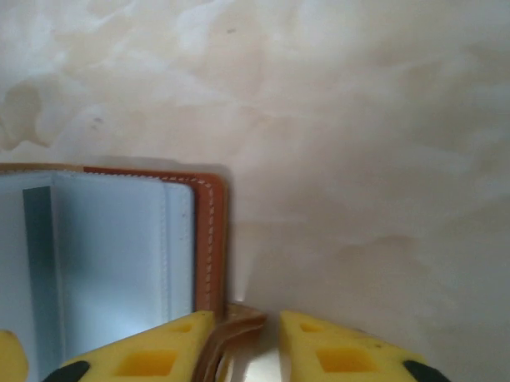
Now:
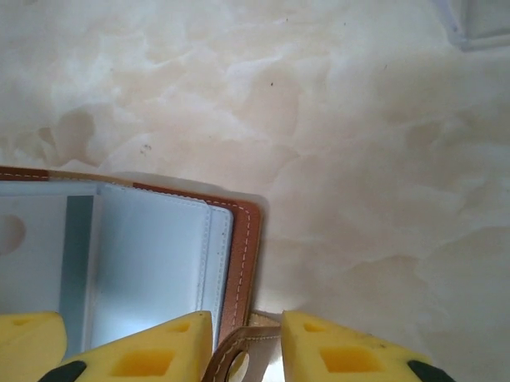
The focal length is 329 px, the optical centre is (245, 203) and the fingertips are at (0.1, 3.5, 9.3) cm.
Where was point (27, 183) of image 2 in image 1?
out of view
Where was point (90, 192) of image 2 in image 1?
[46, 182]
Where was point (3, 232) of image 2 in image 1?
out of view
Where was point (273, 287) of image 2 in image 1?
[247, 274]
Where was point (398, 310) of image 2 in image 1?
[394, 300]
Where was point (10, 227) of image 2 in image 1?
out of view
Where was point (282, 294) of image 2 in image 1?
[258, 281]
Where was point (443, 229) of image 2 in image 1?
[447, 200]
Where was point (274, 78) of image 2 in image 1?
[234, 23]
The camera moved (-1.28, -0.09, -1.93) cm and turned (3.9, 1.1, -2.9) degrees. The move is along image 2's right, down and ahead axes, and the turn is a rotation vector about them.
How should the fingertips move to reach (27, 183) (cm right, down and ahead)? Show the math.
In image 1: out of view, so can't triangulate
Depth ≈ 11.7 cm
Right of the camera = (x − centre x) × depth / focal length = (27 − 245) × 11.7 / 329 = -7.8 cm
Down from the camera = (y − centre y) × depth / focal length = (183 − 203) × 11.7 / 329 = -0.7 cm
Offset = (right, down, depth) − fingertips = (-7.8, -0.7, 11.7) − (0.1, 3.5, 9.3) = (-7.9, -4.2, 2.4) cm
Between the fingers? no
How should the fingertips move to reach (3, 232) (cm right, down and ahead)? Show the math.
In image 1: out of view, so can't triangulate
Depth ≈ 11.2 cm
Right of the camera = (x − centre x) × depth / focal length = (3 − 245) × 11.2 / 329 = -8.2 cm
Down from the camera = (y − centre y) × depth / focal length = (232 − 203) × 11.2 / 329 = 1.0 cm
Offset = (right, down, depth) − fingertips = (-8.2, 1.0, 11.2) − (0.1, 3.5, 9.3) = (-8.3, -2.5, 1.9) cm
Between the fingers? no
